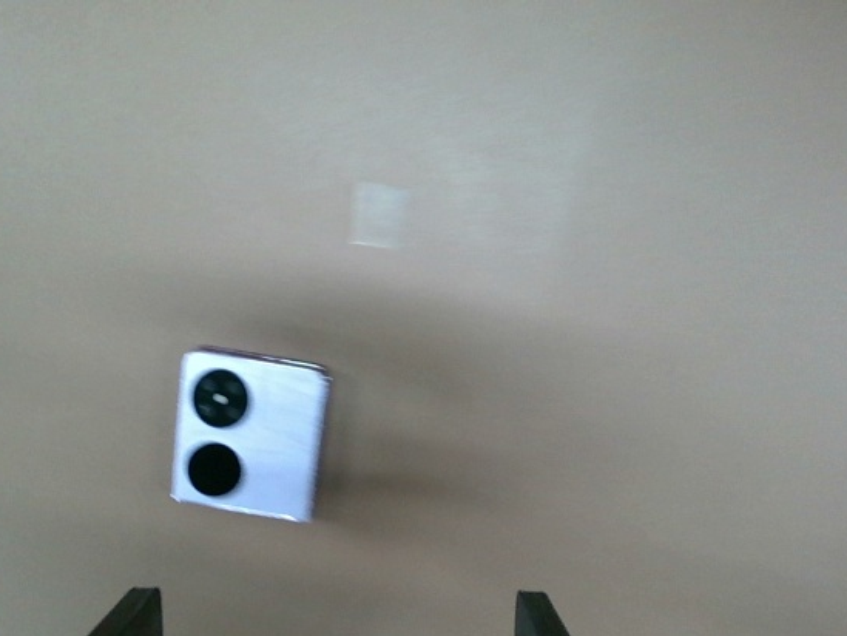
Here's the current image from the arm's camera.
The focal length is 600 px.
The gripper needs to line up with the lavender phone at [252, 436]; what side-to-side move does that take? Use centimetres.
Left: 5.5 cm

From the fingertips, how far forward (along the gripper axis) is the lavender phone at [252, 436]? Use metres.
0.149 m

